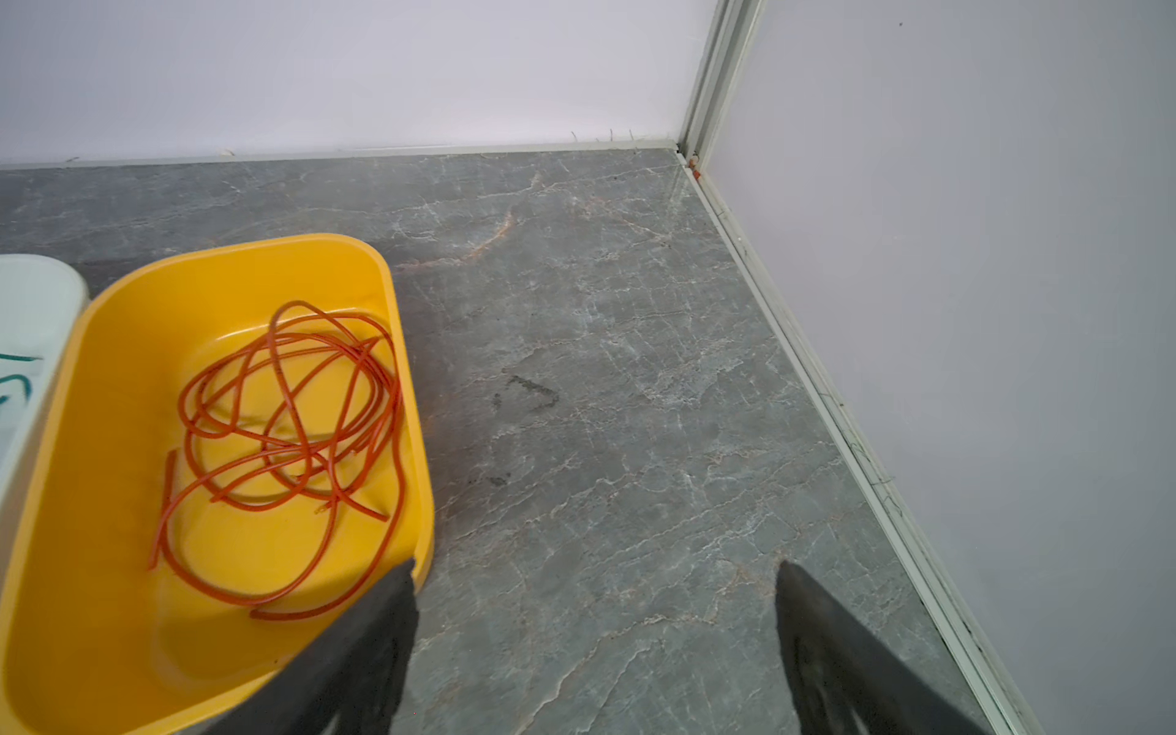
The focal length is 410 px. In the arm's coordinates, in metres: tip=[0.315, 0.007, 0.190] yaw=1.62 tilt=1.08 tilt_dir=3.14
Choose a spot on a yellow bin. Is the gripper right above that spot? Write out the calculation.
Yellow bin: at (124, 654)
Where the gripper would land: (558, 633)
Error right in the picture ≈ -0.200 m
Error up in the picture ≈ -0.008 m
Picture right, in the arm's axes = (cos(yaw), sin(yaw)) = (cos(1.62), sin(1.62)) = (-0.049, 0.999)
Picture up, in the arm's axes = (-sin(yaw), cos(yaw)) = (-0.999, -0.049)
Move = error right × picture right + error up × picture up = -0.200 × (-0.049, 0.999) + (-0.008) × (-0.999, -0.049) = (0.018, -0.199) m
Goal = tip + move = (0.315, 0.007) + (0.018, -0.199) = (0.333, -0.192) m
Length of the move = √(0.018² + (-0.199)²) = 0.200 m
Lined up (within 0.02 m)? 0.200 ≥ 0.02, so no
